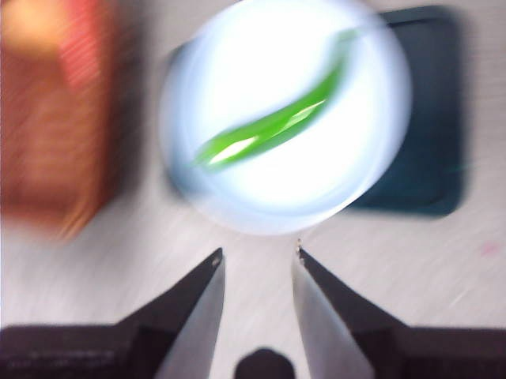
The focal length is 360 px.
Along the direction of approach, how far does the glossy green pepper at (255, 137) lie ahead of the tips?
Around 0.176m to go.

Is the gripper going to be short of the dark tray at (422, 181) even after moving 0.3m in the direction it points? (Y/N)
N

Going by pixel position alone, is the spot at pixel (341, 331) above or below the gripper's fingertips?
The spot at pixel (341, 331) appears below the gripper's fingertips in the picture.

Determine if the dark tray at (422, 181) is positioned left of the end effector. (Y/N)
N

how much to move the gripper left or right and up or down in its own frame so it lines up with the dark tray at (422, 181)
The gripper should go 0.124m to the right and 0.021m down.

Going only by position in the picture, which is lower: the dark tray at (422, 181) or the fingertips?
The fingertips are lower in the picture.

